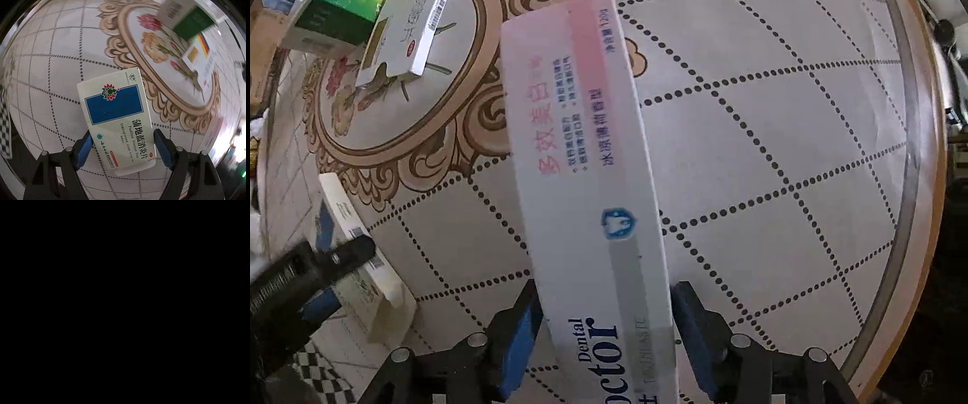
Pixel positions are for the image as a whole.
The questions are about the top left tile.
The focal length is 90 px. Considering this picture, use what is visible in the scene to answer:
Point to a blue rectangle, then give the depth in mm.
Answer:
(116,117), 93 mm

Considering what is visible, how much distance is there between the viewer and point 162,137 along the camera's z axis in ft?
0.29

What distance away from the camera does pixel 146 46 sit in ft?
0.45

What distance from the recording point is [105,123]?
0.09 metres

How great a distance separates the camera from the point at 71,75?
0.13 m

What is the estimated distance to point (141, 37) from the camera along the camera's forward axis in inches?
5.33

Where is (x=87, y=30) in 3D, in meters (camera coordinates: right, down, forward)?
(-0.068, -0.133, 0.124)

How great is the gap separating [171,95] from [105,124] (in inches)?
4.76

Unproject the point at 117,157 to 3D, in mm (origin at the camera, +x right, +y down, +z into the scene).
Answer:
(-8, 64, 101)

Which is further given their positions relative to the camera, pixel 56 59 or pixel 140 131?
pixel 56 59

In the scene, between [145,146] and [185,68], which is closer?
[145,146]

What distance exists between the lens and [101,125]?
93mm

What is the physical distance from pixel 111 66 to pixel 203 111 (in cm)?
21.5

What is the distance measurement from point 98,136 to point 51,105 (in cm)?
11.0

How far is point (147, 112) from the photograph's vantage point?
9.5cm

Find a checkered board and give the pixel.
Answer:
(4,123)

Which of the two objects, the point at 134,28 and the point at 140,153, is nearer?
the point at 140,153

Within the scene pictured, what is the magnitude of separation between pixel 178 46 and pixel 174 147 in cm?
18.6

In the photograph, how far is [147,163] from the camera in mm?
114
